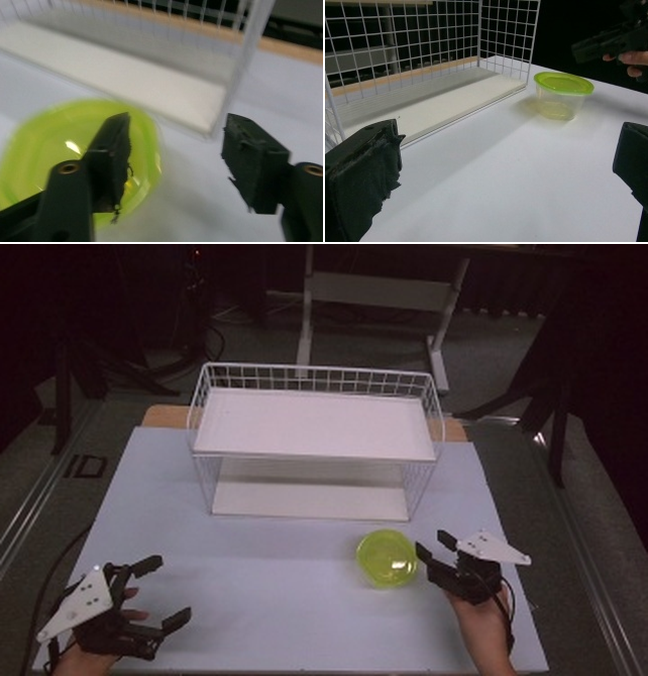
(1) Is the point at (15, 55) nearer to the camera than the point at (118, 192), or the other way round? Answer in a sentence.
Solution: For the point at (118, 192) versus the point at (15, 55), closer to the camera is the point at (118, 192).
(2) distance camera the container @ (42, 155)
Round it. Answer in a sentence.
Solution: Along the camera's viewing axis, the container @ (42, 155) is 6 in out.
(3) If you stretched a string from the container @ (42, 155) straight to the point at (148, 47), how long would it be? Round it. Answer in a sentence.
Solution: distance from the container @ (42, 155) to the point at (148, 47) is roughly 9 in
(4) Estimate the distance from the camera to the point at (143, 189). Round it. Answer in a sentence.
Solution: Seen from the camera, the point at (143, 189) lies at a depth of 5 in.
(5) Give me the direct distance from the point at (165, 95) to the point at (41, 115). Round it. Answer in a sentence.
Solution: Taking depth into account, the point at (165, 95) and the point at (41, 115) are 5 in apart.
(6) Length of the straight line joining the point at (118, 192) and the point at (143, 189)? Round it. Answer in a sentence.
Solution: Between the point at (118, 192) and the point at (143, 189), the distance is 2 in.
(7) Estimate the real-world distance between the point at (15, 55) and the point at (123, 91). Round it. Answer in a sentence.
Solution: The 3D distance between the point at (15, 55) and the point at (123, 91) comes to 7 in.
